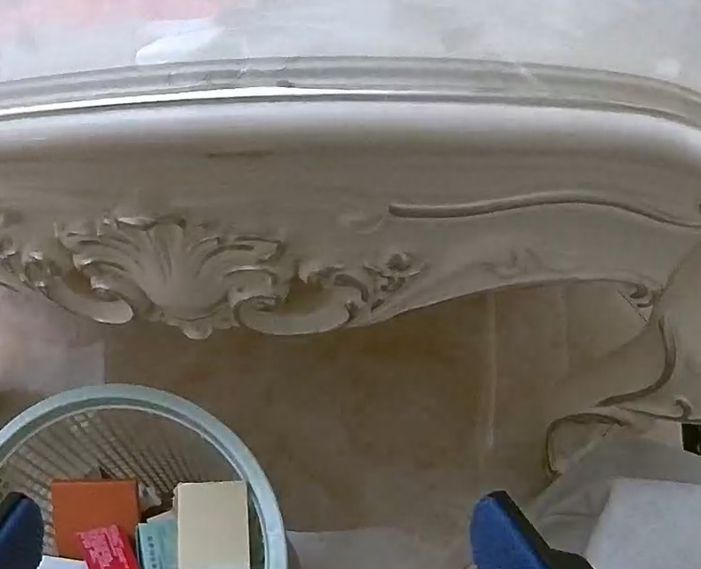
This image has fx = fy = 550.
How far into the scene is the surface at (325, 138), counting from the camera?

16.8 centimeters

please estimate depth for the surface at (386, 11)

18.6 centimeters

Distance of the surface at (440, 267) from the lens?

28.9 centimeters

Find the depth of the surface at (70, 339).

63.2 centimeters

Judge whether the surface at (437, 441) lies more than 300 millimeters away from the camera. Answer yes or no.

yes

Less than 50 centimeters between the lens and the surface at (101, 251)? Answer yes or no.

yes

